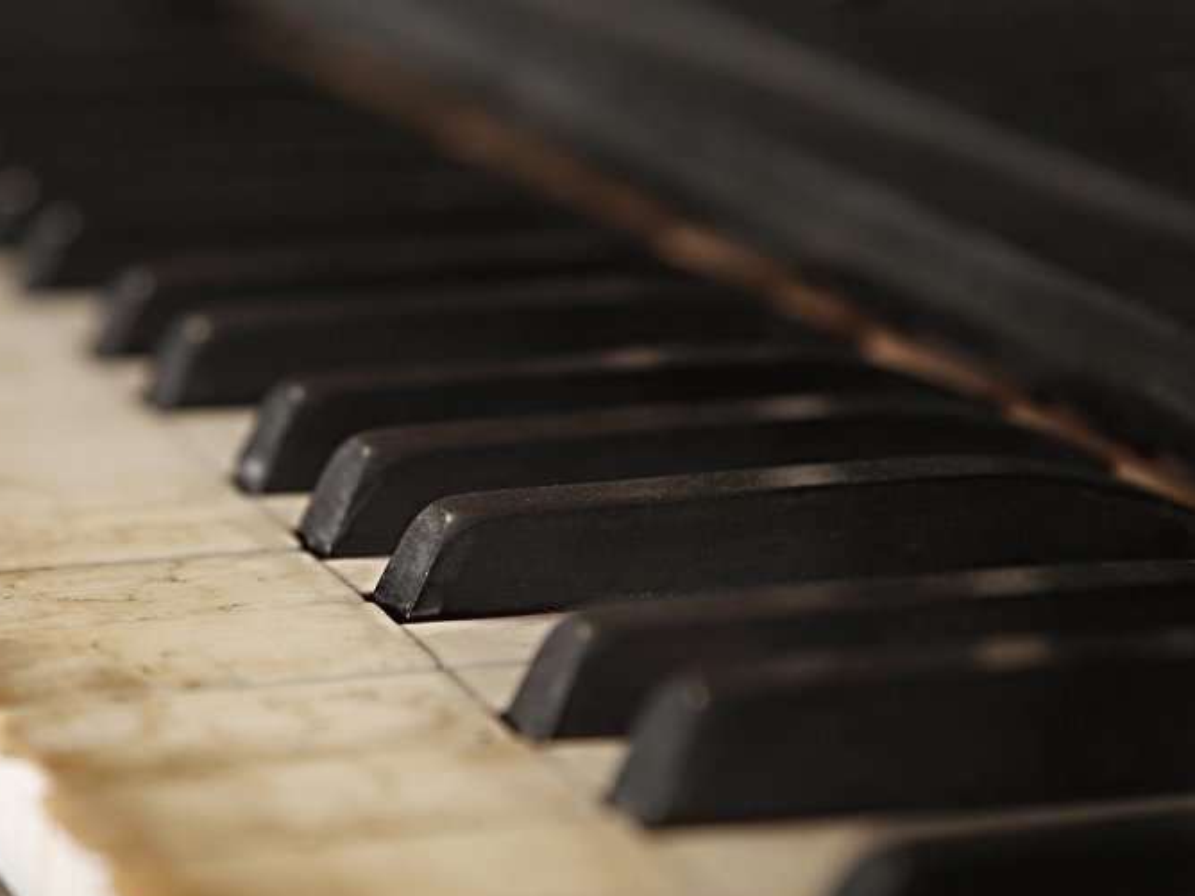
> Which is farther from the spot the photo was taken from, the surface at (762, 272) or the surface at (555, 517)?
the surface at (762, 272)
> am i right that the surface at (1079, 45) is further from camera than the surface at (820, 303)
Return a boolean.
false
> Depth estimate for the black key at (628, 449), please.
39.1 centimeters
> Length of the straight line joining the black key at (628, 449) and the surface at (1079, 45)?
7.1 centimeters
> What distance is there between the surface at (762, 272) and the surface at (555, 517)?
13.5 centimeters
